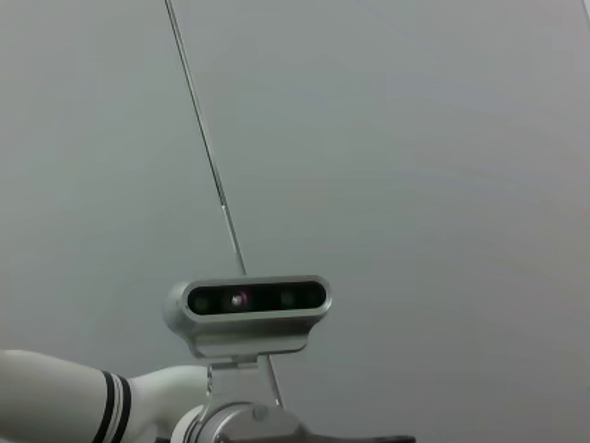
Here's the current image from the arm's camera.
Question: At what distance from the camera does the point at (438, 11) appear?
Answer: 84.2 cm

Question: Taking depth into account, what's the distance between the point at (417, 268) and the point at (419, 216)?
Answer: 5.0 cm

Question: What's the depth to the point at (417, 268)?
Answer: 81.0 cm

